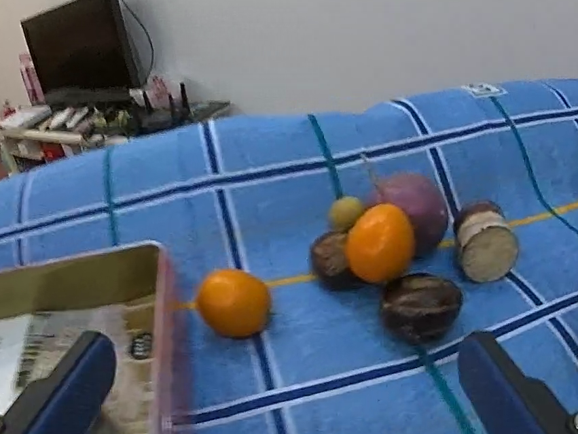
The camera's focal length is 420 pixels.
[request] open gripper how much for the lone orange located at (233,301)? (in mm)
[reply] Close to 41 millimeters.
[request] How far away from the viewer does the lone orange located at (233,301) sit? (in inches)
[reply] The lone orange located at (233,301) sits about 8.2 inches away.
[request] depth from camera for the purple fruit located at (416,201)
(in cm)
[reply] About 23.0 centimeters from the camera.
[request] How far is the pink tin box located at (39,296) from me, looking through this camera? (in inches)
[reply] Roughly 9.2 inches.
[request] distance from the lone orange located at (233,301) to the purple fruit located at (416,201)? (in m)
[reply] Around 0.116 meters, point to point.
